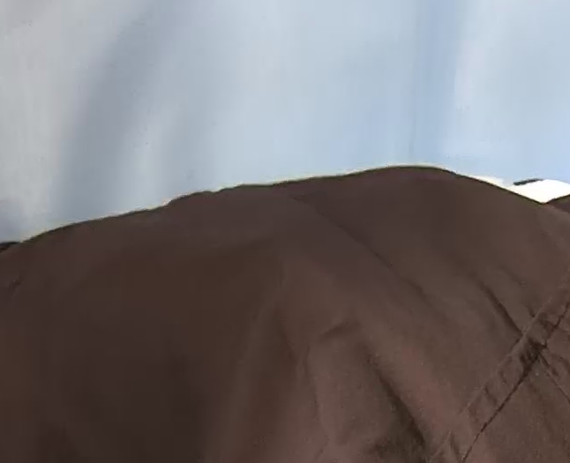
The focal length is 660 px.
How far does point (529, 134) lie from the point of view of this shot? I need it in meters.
approximately 0.299 meters
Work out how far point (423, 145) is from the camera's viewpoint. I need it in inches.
approximately 11.9 inches
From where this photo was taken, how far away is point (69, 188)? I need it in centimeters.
approximately 29.3 centimeters
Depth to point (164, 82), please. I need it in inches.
approximately 10.8 inches
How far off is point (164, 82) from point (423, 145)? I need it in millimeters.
approximately 120 millimeters
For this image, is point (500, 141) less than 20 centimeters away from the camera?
no
